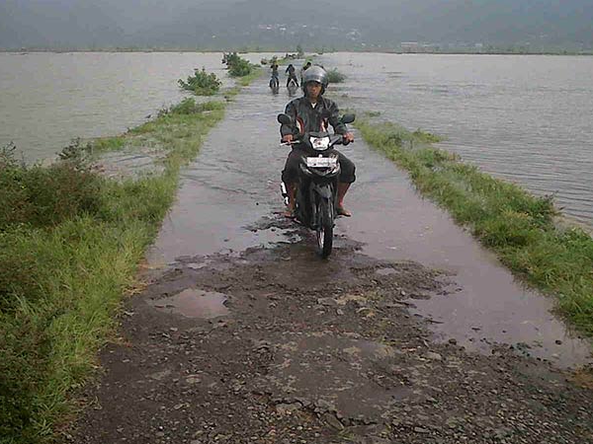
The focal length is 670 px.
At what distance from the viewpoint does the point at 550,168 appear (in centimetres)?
1433

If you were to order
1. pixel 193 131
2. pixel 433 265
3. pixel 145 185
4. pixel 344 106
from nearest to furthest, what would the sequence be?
pixel 433 265, pixel 145 185, pixel 193 131, pixel 344 106

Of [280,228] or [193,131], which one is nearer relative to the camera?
[280,228]

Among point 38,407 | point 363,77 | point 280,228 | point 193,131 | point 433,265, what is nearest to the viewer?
point 38,407

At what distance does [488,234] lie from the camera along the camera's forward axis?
763cm

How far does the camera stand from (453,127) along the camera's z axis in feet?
70.0

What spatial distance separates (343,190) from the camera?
8.14m

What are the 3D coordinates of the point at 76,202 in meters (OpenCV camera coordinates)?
(-2.57, -0.23, 7.85)

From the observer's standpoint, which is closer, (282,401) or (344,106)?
(282,401)

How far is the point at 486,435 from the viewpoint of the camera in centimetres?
375

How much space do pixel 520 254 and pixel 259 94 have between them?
2535 centimetres

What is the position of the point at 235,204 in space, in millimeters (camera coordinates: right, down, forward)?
(-853, -243, 9396)

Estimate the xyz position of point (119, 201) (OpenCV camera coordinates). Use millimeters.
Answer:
(-2311, -264, 8746)

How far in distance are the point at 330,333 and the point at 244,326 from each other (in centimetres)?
67

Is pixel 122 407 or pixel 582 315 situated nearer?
pixel 122 407

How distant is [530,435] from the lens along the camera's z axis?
12.3 feet

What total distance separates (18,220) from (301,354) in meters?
3.70

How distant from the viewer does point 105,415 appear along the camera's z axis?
390 cm

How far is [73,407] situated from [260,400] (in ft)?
3.58

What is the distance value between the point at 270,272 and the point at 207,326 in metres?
1.36

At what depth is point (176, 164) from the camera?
12.3 meters

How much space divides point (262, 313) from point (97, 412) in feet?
5.89

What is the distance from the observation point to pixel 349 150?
14.7 metres
